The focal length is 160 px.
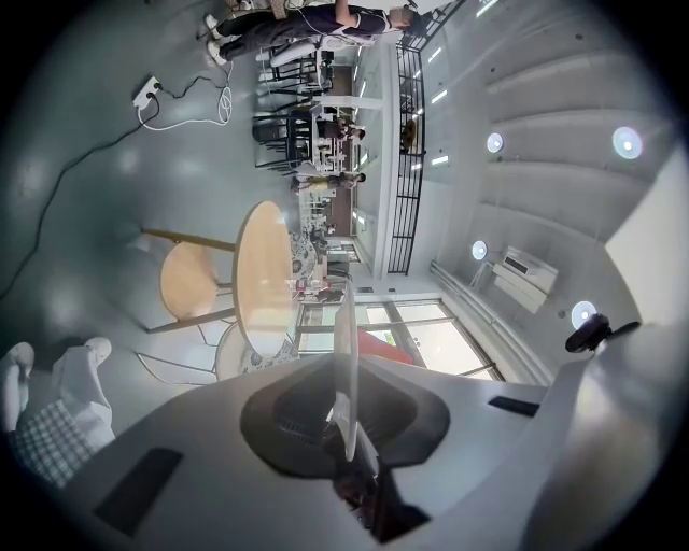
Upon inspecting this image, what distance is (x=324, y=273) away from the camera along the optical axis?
12.856 ft

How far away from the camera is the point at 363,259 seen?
5.926 meters

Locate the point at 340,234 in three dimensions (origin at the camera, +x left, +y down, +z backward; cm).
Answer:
(2.2, -182.7, -707.6)

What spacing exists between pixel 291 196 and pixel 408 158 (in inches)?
135.18

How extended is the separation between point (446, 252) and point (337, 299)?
3851 millimetres

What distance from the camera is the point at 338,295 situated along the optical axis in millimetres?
4031

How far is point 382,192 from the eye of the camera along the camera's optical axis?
4.052 meters

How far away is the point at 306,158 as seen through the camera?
1.654 metres

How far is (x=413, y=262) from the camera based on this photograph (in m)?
5.078

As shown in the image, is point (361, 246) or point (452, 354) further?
point (361, 246)

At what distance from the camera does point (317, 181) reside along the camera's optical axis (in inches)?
136.87

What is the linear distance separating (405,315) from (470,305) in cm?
179.3

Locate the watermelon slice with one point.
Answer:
(384, 348)

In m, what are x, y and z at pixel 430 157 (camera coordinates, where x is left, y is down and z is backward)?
(-2.639, -3.500, -3.856)

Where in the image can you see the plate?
(346, 335)

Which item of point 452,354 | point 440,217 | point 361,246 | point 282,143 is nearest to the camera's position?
point 282,143

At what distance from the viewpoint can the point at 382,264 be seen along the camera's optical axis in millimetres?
4868

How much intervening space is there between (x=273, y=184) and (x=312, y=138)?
110.5 cm

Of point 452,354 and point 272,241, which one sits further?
point 452,354
